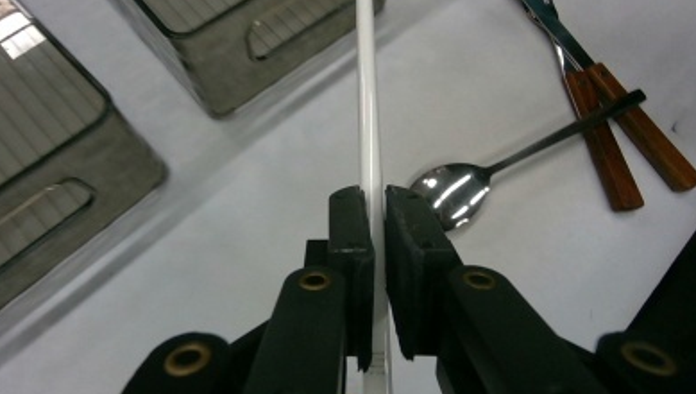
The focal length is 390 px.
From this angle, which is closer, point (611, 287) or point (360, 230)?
point (360, 230)

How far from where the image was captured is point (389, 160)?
0.24 meters

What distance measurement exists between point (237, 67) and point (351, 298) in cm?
17.4

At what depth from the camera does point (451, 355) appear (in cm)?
6.9

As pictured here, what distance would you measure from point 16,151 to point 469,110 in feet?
0.79

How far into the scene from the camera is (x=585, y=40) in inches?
11.12

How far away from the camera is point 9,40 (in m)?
0.17

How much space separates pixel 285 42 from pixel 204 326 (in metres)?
0.16

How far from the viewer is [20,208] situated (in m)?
0.16

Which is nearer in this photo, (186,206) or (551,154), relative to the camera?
(186,206)

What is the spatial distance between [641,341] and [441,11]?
0.904 feet

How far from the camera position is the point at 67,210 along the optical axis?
0.588 feet

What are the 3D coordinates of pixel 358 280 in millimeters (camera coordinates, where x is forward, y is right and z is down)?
(74, 2, 16)

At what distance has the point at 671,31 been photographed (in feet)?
0.95

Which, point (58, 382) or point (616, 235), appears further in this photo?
point (616, 235)

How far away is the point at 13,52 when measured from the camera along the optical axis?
0.540ft

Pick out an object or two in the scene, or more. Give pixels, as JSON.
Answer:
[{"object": "thin white stick", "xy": [369, 102]}]

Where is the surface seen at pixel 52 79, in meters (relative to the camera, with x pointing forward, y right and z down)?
(0.160, -0.125, -0.050)
